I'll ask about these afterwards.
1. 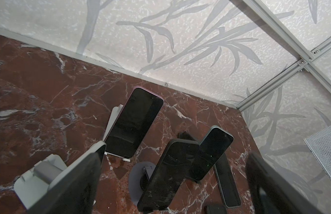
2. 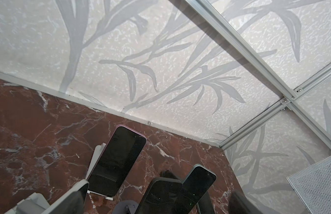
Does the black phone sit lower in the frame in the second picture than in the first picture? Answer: yes
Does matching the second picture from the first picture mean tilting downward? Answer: no
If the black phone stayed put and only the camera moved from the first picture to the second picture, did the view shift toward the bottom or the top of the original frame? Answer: the top
